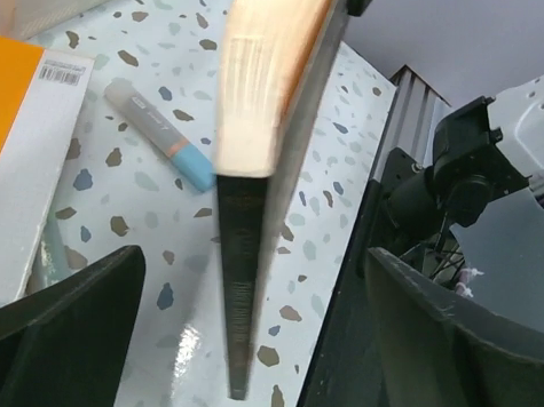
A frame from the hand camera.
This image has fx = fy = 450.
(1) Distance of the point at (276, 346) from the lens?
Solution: ~34 centimeters
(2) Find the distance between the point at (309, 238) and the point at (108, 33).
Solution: ~26 centimeters
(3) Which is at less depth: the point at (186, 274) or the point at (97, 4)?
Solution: the point at (186, 274)
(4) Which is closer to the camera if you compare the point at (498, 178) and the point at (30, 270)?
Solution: the point at (30, 270)
